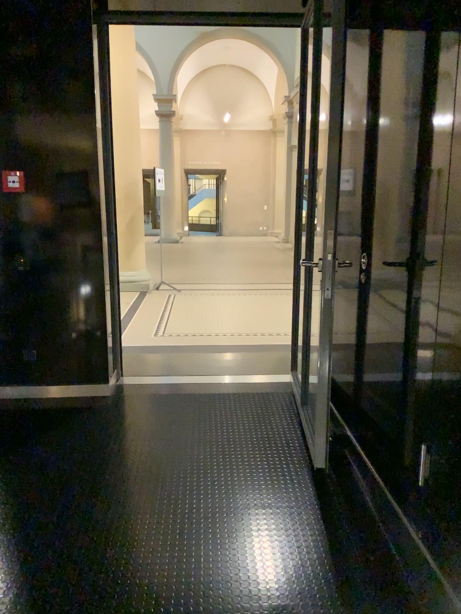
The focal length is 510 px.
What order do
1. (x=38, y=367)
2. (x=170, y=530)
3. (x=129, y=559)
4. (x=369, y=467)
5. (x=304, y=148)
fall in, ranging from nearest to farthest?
(x=129, y=559)
(x=170, y=530)
(x=369, y=467)
(x=304, y=148)
(x=38, y=367)

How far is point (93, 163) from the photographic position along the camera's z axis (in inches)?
129

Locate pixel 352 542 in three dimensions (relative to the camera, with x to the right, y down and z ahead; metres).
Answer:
(0.53, 1.03, 2.18)

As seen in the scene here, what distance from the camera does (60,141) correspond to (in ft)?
10.7

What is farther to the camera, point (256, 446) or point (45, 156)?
point (45, 156)

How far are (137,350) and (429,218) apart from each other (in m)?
3.00

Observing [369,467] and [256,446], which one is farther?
[256,446]

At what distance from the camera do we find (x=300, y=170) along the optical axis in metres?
2.96

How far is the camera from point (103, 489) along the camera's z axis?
2.54m

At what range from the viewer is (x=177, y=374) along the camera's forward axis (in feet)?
13.4

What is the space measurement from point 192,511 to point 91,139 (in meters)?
2.31

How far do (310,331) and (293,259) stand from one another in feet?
1.48

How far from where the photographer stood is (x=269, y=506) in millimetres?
2410

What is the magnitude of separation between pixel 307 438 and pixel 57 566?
4.53ft

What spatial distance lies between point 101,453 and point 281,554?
1.22 metres

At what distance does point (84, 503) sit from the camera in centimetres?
242

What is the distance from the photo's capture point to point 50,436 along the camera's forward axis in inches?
119

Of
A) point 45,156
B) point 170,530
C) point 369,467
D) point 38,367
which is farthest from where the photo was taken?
point 38,367

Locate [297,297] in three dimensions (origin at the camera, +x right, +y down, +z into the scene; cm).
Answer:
(42, -2, 312)

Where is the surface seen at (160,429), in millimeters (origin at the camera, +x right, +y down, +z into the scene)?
(-424, 798, 3150)

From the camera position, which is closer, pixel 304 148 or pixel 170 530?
pixel 170 530

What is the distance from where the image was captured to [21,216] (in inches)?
131

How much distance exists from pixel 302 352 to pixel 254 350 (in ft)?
4.74
